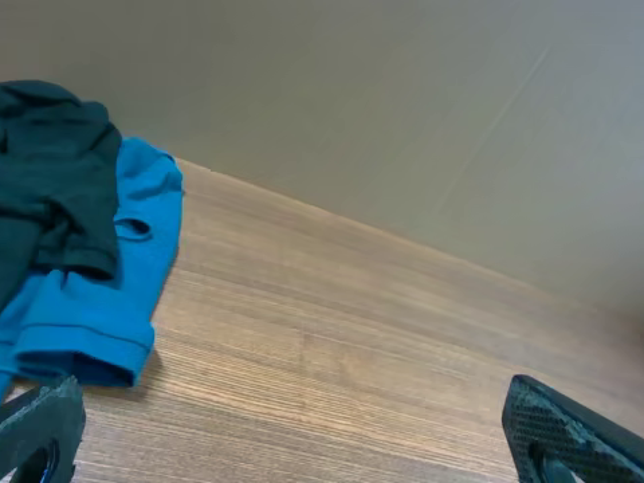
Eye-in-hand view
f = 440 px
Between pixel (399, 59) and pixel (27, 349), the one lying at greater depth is pixel (399, 59).
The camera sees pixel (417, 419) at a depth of 14.1in.
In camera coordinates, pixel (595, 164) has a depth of 24.3in.
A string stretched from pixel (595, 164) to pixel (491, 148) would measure 5.9in.
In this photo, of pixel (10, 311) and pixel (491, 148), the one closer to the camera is pixel (10, 311).
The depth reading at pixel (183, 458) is 9.8in.
